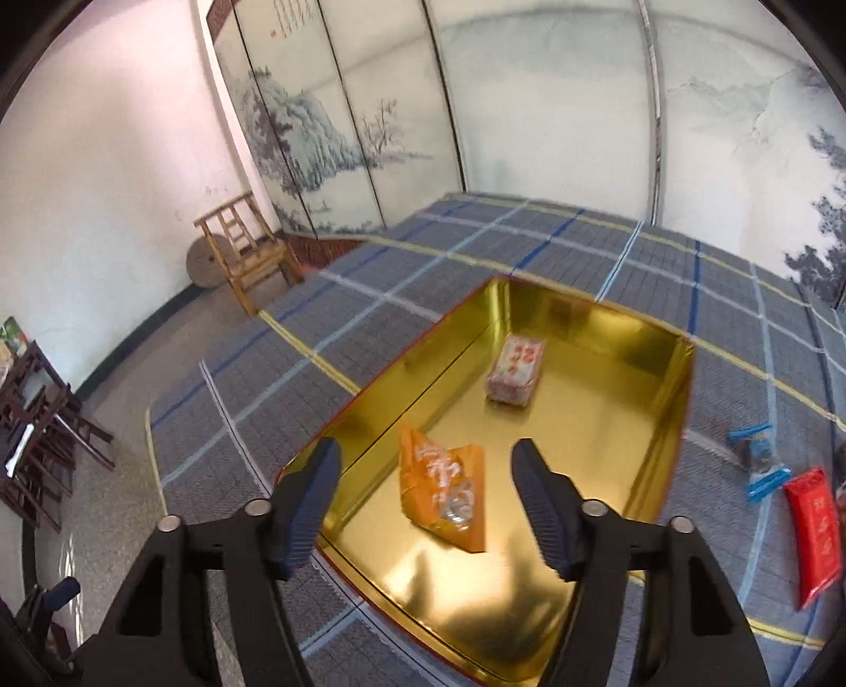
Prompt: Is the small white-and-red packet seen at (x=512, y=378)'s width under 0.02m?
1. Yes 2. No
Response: 2

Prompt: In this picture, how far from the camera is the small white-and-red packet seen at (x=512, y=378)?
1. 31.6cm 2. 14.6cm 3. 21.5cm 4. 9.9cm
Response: 3

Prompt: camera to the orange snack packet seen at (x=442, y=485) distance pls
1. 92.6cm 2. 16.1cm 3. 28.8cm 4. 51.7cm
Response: 2

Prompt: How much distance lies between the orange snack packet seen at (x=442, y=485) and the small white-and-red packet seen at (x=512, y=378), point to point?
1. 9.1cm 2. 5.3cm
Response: 1

